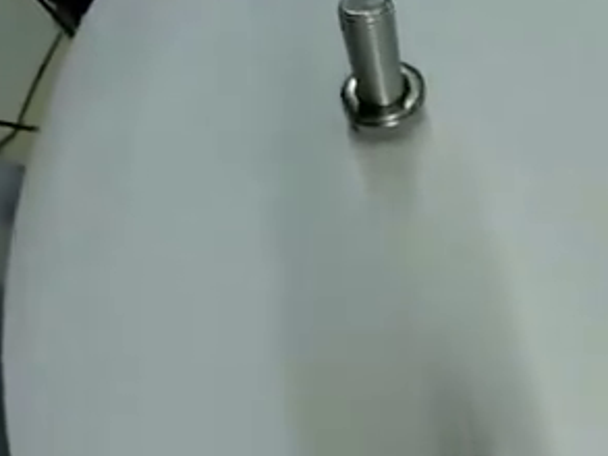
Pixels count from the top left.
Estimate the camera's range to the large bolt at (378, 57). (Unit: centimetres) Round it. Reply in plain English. The depth is 15 cm.
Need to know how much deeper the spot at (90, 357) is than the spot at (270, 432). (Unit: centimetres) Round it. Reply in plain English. The spot at (90, 357) is 4 cm farther back.
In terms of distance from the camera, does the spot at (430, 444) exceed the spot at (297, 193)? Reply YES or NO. NO
